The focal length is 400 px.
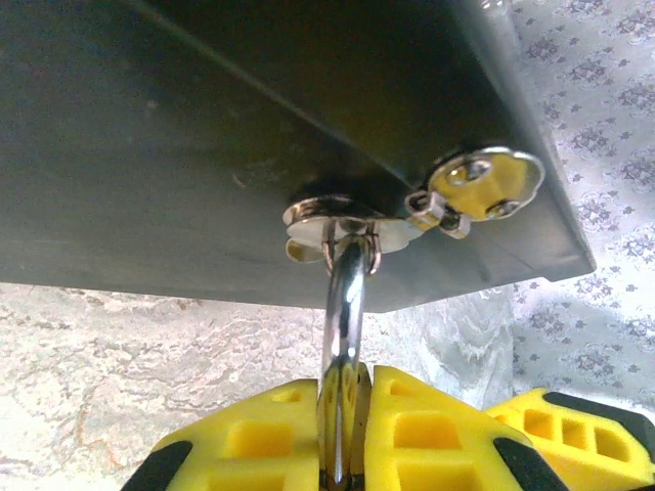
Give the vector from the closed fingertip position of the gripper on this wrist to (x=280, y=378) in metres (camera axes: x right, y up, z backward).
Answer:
(-0.026, -0.029, -0.100)

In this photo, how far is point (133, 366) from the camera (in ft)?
0.445

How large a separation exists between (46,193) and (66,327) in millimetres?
66

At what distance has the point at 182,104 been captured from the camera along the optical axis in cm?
5.3

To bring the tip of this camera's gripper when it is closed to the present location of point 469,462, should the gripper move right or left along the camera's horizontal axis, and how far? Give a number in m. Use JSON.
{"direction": "right", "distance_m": 0.019}

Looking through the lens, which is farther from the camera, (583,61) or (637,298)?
(583,61)

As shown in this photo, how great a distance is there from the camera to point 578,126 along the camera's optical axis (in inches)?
25.37

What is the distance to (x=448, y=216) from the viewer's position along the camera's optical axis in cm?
7.7

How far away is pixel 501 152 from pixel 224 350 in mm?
139

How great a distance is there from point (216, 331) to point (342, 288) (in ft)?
0.353

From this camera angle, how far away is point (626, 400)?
1.864 ft

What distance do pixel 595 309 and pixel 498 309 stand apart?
7.87 inches

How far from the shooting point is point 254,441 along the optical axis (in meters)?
0.070

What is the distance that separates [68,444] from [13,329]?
39mm

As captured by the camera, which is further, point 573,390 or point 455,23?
point 573,390

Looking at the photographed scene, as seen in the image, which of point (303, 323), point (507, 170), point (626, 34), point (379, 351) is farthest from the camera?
point (626, 34)

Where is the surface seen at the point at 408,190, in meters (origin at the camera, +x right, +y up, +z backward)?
(0.014, 0.010, -0.073)

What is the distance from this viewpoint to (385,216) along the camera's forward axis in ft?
0.258

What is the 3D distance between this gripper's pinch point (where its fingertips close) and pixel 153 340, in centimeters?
8.1

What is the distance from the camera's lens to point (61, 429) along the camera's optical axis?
0.118 m

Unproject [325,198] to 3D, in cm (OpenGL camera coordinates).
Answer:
(-0.1, 0.9, -7.3)

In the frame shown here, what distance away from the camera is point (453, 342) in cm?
38.4

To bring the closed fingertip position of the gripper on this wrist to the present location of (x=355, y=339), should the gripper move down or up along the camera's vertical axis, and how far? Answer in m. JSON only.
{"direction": "up", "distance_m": 0.019}

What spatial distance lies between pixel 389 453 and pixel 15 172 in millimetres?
73

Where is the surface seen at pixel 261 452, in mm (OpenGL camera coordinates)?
(-12, -36, -69)

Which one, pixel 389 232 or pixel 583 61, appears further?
pixel 583 61

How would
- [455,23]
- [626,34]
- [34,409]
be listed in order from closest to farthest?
[455,23] < [34,409] < [626,34]
